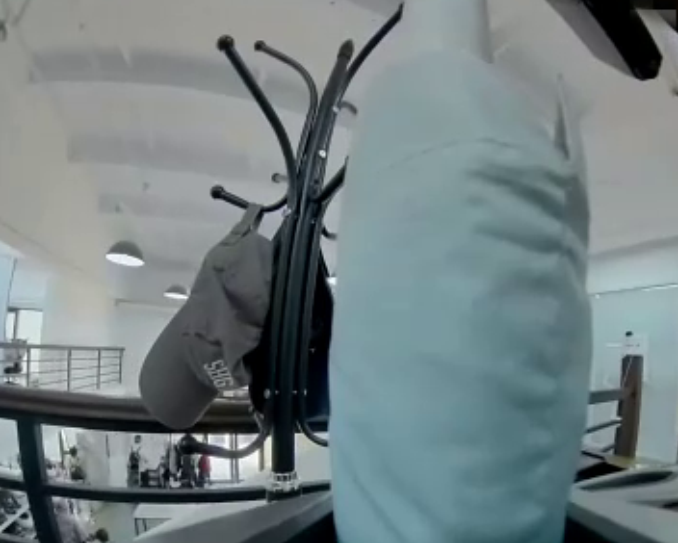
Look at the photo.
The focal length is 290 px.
Query: Next: the surface at (472, 441) or the surface at (411, 201), which is closer to the camera?
Result: The surface at (472, 441), by the look of it.
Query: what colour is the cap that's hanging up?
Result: the cap is grey.
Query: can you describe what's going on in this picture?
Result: it's a bright indoor space with white walls and ceiling, seen from an upper level with a railing. a stand with curved arms has a cap hanging on it, and a big piece of wrinkled fabric fills much of the right side. there are dome lamps and a busy area below in the background.
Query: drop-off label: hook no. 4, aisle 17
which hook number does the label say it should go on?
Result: it should go on hook no. 4.
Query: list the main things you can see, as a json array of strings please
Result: ["coat rack", "cap", "pale blue fabric item", "railing", "hanging dome lamps", "wooden post"]
